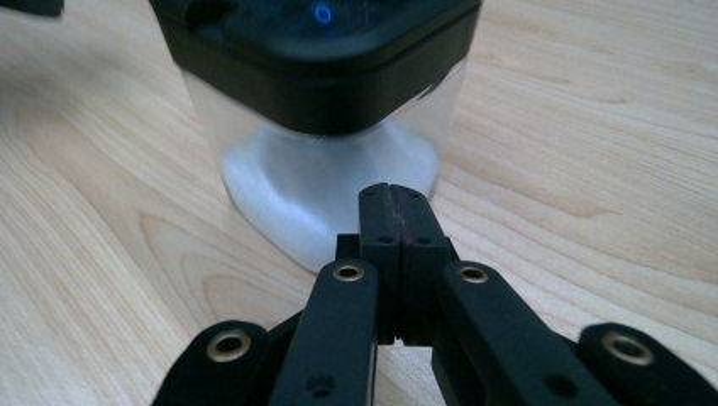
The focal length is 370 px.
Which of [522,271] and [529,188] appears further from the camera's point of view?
[529,188]

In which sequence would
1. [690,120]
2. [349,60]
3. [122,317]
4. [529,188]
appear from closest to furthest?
[349,60], [122,317], [529,188], [690,120]

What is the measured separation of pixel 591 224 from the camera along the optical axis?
6.07 inches

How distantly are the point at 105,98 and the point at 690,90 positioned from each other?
34.8 cm

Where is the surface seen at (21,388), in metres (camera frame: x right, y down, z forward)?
(-0.100, 0.055, 0.109)

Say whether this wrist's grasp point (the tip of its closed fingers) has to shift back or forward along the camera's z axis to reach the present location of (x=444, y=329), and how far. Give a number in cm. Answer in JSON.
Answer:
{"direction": "back", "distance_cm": 3.8}

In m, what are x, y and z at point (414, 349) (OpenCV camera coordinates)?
(0.018, 0.047, 0.119)

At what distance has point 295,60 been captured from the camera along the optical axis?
7.3 centimetres

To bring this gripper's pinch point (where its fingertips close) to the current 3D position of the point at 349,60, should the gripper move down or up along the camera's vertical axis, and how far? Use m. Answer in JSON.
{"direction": "up", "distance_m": 0.035}

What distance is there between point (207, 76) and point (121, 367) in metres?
0.092

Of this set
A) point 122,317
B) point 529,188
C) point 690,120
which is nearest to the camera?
point 122,317

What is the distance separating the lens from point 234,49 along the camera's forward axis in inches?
3.22

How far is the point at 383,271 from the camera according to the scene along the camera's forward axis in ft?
0.260

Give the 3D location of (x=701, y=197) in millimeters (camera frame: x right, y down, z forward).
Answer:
(156, -3, 166)

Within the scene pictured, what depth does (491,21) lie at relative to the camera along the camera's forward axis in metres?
0.285

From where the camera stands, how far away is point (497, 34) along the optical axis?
270 millimetres

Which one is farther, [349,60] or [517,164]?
[517,164]

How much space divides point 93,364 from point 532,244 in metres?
0.159

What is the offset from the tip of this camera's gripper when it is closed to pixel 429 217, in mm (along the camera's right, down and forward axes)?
(8, -3, -23)

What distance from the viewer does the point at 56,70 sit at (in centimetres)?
22.9

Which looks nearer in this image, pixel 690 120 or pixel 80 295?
pixel 80 295

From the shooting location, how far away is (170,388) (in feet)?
0.163

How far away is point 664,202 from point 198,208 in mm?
205

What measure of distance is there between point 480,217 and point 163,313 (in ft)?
0.413

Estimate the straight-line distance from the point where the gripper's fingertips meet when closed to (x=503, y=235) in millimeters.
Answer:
63

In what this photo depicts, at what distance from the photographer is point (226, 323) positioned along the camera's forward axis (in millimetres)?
63

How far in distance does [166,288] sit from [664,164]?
230 mm
